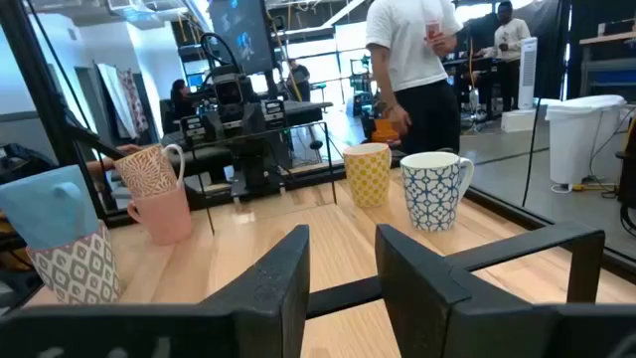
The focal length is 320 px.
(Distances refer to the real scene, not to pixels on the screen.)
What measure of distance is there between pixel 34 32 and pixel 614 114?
3285 millimetres

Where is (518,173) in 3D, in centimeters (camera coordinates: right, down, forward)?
(182.6, -5.7, 286.2)

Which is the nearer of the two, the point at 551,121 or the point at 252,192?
the point at 252,192

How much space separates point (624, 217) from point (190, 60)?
16.107 feet

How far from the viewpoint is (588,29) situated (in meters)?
3.70

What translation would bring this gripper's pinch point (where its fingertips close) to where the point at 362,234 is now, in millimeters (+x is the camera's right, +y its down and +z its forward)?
(63, 65, 390)

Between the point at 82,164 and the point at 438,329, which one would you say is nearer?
the point at 438,329

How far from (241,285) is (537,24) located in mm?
5207

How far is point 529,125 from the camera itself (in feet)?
13.05

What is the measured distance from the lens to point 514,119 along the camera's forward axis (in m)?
4.05

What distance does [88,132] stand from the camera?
65.9 cm

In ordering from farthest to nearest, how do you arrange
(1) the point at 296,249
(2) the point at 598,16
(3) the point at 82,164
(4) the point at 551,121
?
(2) the point at 598,16 → (4) the point at 551,121 → (3) the point at 82,164 → (1) the point at 296,249

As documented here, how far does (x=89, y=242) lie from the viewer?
415mm

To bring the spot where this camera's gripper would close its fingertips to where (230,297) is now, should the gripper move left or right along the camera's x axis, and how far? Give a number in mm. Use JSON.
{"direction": "left", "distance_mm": 26}

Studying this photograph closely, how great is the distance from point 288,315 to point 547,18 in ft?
17.05

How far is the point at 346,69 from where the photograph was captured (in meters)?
4.97

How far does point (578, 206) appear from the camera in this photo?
221.0 centimetres

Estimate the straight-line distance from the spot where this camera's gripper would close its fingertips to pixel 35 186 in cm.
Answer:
40.2

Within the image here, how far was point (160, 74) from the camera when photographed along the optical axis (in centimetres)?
453.8

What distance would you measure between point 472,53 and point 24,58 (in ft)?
16.09

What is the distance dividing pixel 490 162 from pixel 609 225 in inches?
54.05

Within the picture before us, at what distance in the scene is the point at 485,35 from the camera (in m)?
4.27

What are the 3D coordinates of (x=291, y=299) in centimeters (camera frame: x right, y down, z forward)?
(-0.5, 2.5, 6.8)

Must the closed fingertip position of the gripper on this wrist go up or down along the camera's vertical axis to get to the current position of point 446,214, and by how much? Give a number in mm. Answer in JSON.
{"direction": "down", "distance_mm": 32}

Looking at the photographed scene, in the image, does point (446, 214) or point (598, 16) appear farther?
point (598, 16)

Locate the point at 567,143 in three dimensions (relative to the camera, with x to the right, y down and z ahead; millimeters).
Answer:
(1950, -279, 2448)

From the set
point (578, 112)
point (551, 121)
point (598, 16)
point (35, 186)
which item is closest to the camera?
point (35, 186)
